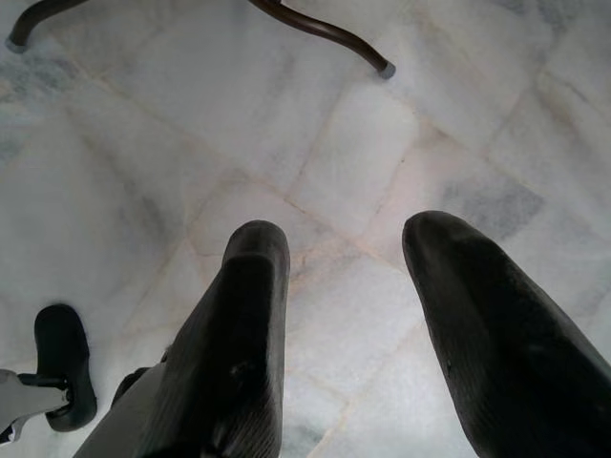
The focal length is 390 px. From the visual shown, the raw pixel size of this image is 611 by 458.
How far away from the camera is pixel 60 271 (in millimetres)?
640

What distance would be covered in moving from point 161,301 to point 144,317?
39mm

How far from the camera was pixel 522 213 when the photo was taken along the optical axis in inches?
27.35

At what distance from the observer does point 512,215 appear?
0.693m

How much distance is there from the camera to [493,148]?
27.44 inches

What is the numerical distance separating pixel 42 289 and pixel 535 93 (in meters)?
0.938

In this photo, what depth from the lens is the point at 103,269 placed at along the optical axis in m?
0.643

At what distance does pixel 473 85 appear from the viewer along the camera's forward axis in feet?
2.299

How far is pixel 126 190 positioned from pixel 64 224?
0.117 m

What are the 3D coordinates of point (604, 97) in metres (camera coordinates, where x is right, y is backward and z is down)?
(0.566, -0.716, -0.244)

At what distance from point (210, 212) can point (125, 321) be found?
230 millimetres

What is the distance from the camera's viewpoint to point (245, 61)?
0.672 metres

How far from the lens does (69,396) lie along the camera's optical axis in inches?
23.20

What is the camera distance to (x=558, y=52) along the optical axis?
71.7cm

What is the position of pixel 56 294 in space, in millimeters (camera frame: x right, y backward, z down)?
(-412, -639, 112)

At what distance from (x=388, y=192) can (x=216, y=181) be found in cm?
30.0

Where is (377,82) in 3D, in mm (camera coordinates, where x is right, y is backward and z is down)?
(132, -687, -259)

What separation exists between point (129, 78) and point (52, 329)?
43.4cm
